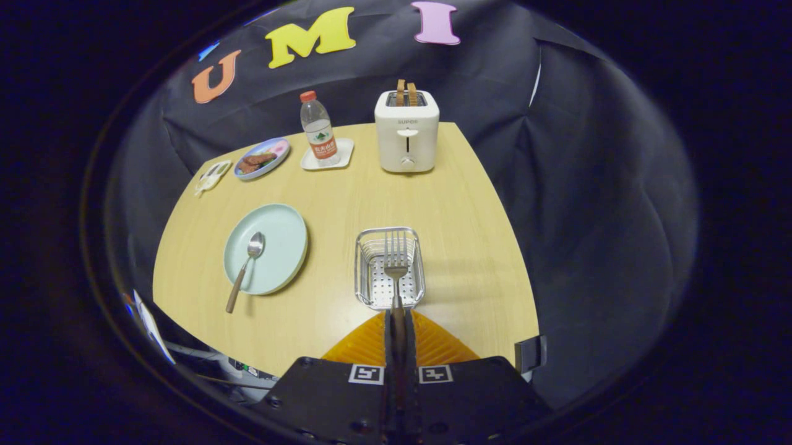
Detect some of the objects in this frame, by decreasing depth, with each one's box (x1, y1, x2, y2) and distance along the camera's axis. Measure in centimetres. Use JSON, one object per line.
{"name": "white square tray", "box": [300, 138, 354, 171], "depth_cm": 50.3}
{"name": "plate with food", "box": [234, 138, 290, 180], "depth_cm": 46.5}
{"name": "light green plate", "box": [223, 203, 308, 295], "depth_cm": 34.5}
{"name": "plastic water bottle", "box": [300, 91, 340, 167], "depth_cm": 32.9}
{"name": "white toaster", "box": [374, 90, 439, 173], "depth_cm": 31.9}
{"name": "spoon with wooden handle", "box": [226, 232, 264, 313], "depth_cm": 31.8}
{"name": "metal wire basket", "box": [355, 227, 425, 310], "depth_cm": 27.8}

